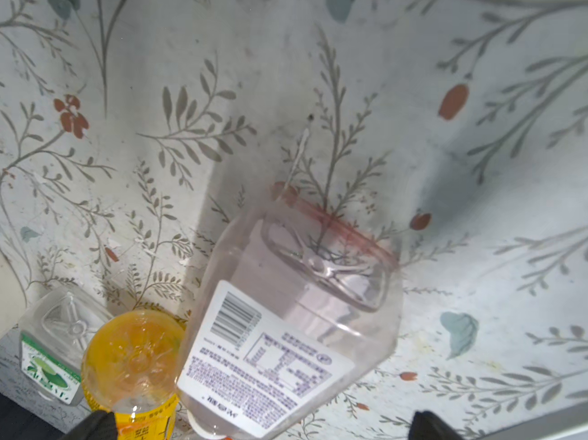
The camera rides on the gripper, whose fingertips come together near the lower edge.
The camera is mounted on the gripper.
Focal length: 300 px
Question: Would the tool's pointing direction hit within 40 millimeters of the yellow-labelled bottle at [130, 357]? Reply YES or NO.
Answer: NO

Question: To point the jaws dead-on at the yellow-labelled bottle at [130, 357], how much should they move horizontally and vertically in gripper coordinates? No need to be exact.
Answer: It's 8 centimeters left and 4 centimeters down in the gripper's frame.

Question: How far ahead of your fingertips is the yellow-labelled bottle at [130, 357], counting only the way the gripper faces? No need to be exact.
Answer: About 7 centimeters along the axis.

